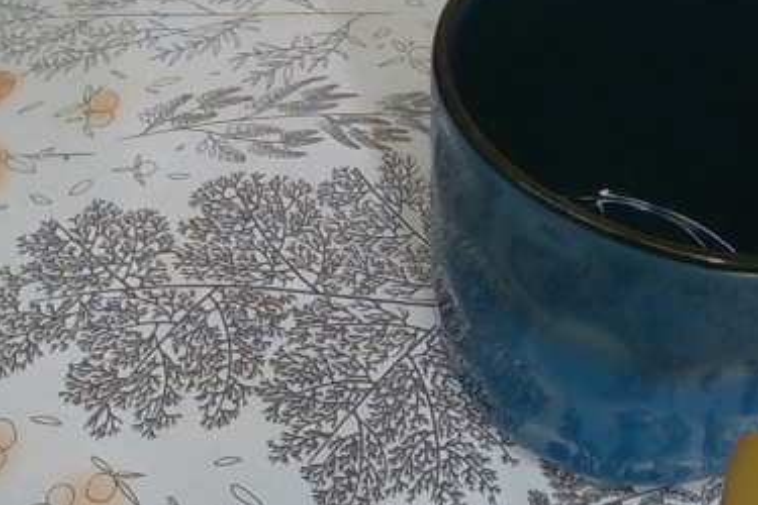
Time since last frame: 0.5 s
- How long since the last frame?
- It has been 0.5 s since the last frame.
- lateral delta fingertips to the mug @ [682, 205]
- 9.1 centimetres to the right
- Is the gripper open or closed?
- Can't tell from this view
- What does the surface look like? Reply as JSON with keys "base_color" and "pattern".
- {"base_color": "white", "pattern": "botanical"}
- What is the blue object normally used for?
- Holding drinks
